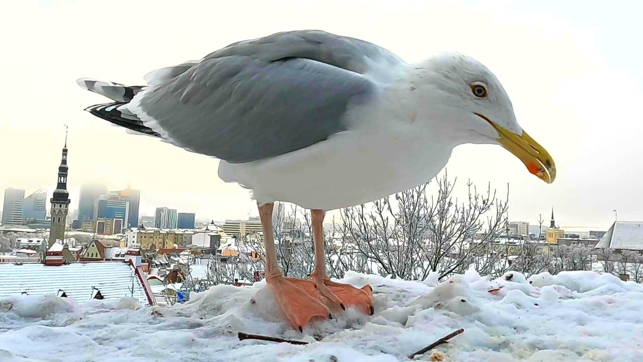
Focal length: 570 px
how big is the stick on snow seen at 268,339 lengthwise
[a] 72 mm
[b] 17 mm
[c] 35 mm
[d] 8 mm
a
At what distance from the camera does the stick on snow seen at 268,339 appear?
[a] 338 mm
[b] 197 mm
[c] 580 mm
c
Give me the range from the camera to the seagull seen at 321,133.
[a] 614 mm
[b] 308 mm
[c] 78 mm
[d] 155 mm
a
